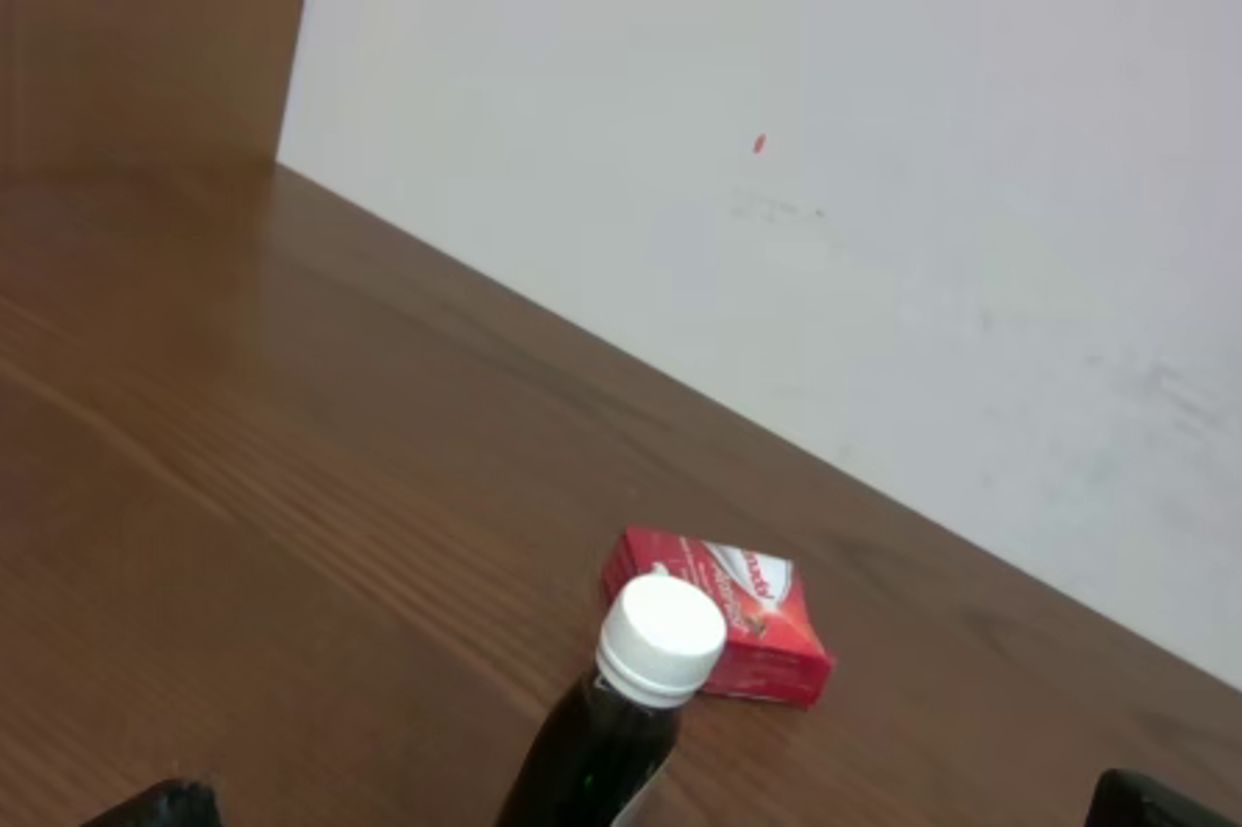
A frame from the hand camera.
Query: What's the grasp width for the white cap located at (661,644), in centimetres?
Result: 2.9 centimetres
Query: How far off is the dark bottle from whoever took this picture, in centimetres?
Result: 22.9 centimetres
Query: In this picture, how far from the camera is the red box, in centimetres?
Result: 37.6 centimetres
Query: How far would I have to move to get from the dark bottle located at (605,742) to the red box located at (778,664) in a straight line, in centimetres?
Result: 16.2 centimetres
